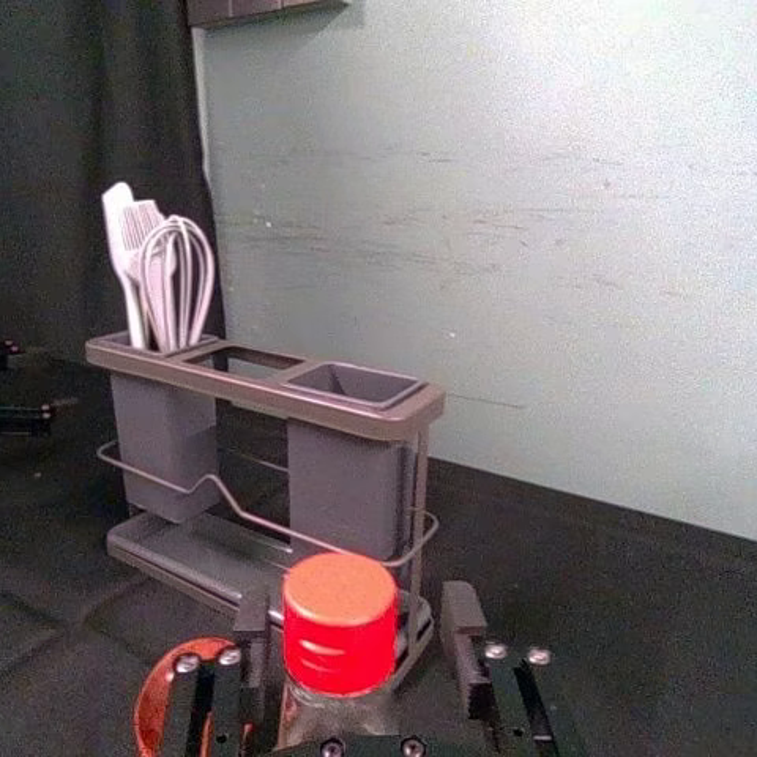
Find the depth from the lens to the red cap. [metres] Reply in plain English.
Roughly 0.145 metres.
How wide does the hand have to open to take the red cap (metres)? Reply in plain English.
0.031 metres wide.
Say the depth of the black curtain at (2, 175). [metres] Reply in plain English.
I'd estimate 0.849 metres.
